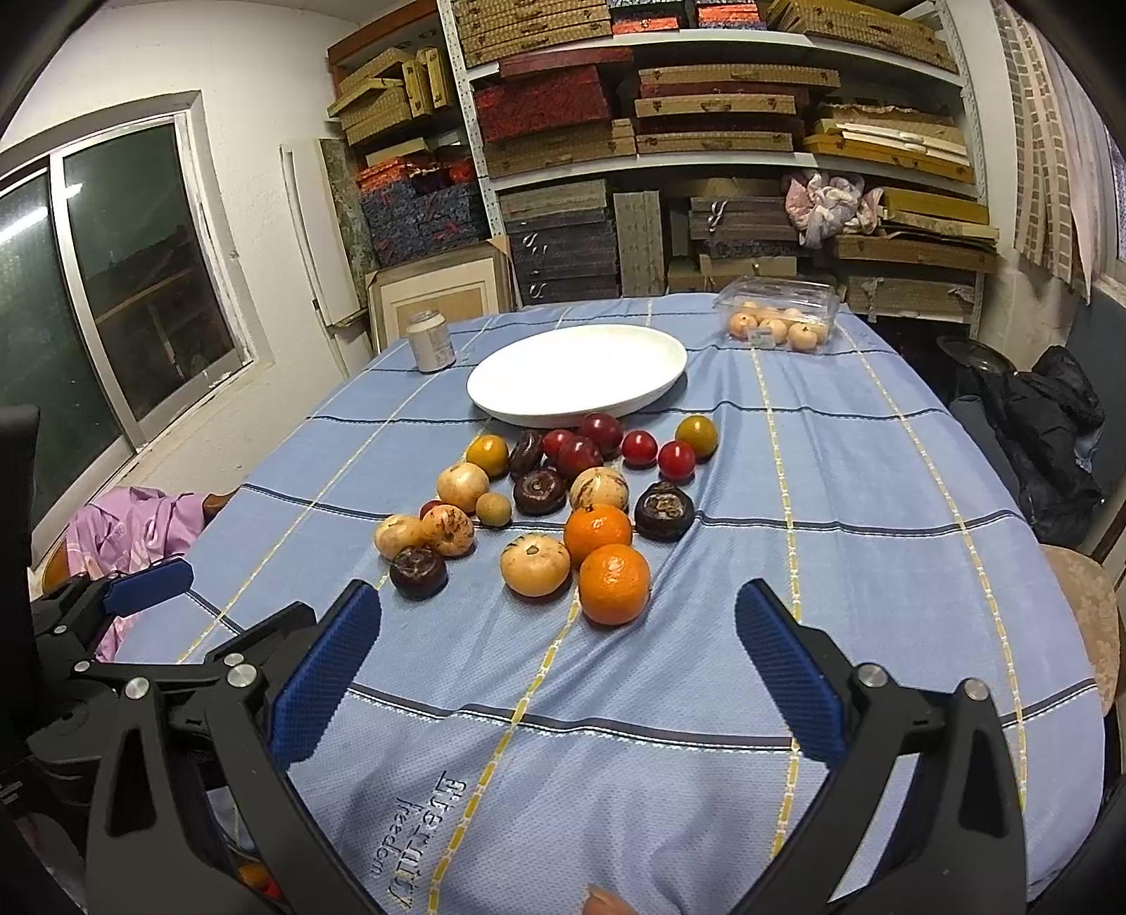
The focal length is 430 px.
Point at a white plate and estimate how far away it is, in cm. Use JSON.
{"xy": [549, 379], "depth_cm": 54.5}
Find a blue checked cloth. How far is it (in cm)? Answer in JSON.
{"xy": [639, 770], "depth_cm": 17.5}
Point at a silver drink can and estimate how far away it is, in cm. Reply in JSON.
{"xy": [428, 335], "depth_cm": 62.7}
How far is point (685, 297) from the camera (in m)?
0.727
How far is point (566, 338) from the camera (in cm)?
59.6
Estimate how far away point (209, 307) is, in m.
1.085
